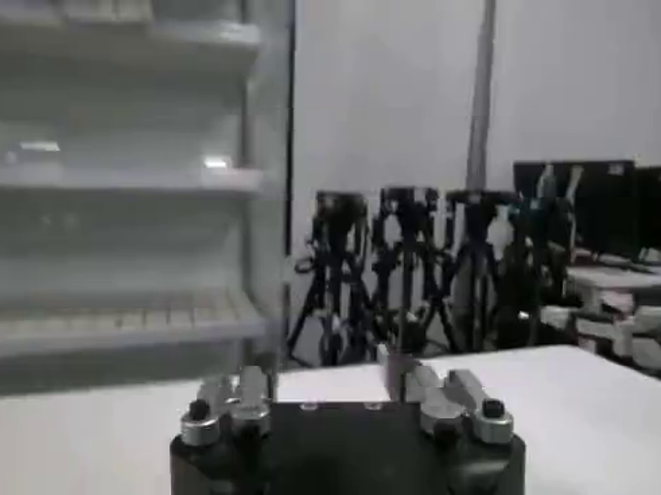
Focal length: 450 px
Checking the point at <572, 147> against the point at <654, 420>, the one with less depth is the point at <654, 420>.
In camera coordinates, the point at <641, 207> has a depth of 1.85 m.
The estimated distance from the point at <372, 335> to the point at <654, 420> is 0.86 m.
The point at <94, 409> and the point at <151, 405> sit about 0.07 m from each other.
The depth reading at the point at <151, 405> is 0.54 m.
